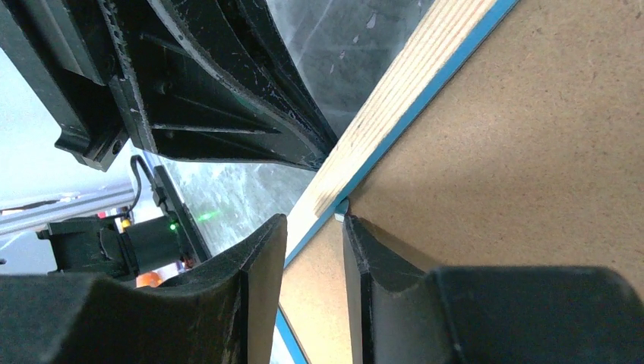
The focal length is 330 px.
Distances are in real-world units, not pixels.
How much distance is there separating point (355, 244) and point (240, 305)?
4.2 centimetres

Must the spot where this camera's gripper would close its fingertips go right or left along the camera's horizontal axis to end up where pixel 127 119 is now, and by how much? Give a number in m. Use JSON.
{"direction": "left", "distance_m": 0.068}

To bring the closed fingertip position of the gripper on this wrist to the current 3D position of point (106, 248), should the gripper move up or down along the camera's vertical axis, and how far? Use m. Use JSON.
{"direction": "down", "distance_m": 0.055}

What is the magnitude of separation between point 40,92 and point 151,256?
0.33 metres

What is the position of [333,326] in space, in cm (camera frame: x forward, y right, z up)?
(20.2, 0.4, -9.0)

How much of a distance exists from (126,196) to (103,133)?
0.68m

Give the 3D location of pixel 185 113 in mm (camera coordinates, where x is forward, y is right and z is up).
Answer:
(129, -56, 26)

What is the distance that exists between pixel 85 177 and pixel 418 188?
718 mm

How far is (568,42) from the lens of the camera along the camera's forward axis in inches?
3.28

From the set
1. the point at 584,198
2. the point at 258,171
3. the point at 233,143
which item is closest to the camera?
the point at 584,198

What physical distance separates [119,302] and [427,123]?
0.357 feet

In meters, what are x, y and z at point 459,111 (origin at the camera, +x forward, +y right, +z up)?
(0.110, 0.044, 0.023)

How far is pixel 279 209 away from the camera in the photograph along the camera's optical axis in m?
0.23

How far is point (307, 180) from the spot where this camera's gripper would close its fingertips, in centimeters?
4.8

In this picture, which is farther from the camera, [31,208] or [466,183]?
[31,208]

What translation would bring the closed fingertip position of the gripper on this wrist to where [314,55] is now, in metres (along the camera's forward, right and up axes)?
(0.013, -0.001, 0.080)

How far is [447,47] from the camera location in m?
0.10

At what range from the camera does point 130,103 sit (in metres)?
0.11

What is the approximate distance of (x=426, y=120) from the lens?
12.1cm

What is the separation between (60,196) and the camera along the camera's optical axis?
0.63 meters

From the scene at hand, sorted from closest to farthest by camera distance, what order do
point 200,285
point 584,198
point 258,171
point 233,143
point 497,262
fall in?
point 200,285 → point 584,198 → point 497,262 → point 233,143 → point 258,171

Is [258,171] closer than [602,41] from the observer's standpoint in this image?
No

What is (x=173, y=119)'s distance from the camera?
0.13m

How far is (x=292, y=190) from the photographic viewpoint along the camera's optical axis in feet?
0.69

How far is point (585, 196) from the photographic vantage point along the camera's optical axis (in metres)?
0.09

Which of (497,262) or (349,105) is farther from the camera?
(349,105)
